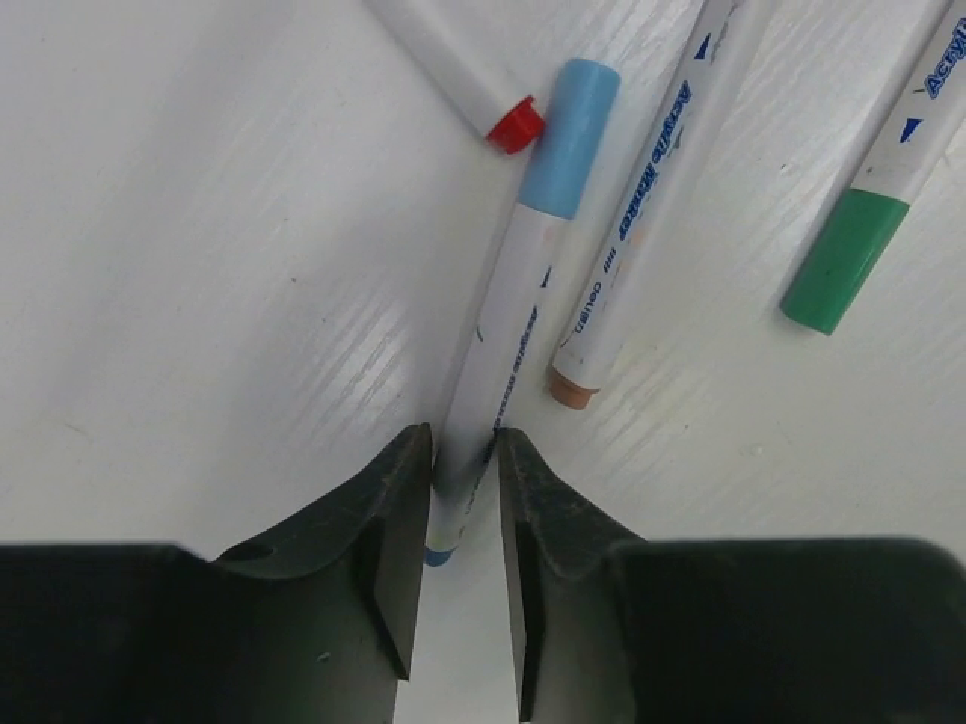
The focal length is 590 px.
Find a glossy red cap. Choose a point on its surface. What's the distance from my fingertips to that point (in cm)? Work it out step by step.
Where the fingertips would meet: at (464, 435), depth ≈ 14.9 cm
Glossy red cap: at (515, 125), depth ≈ 11.9 cm
Forward = object depth − fingertip depth = 11.9 − 14.9 = -3.0 cm
Right of the fingertips ≈ 1.2 cm
Down from the fingertips ≈ -6.6 cm
Distance = √(forward² + right² + down²) = √((-3.0)² + 1.2² + (-6.6)²) = 7.3 cm
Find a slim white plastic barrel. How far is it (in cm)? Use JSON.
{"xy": [506, 340], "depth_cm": 13.5}
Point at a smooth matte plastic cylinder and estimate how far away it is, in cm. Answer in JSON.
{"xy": [575, 128], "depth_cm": 11.8}
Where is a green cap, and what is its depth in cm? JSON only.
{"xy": [842, 264], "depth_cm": 12.6}
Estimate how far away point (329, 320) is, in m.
0.140
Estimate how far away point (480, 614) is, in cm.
16.8
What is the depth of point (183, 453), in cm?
15.3
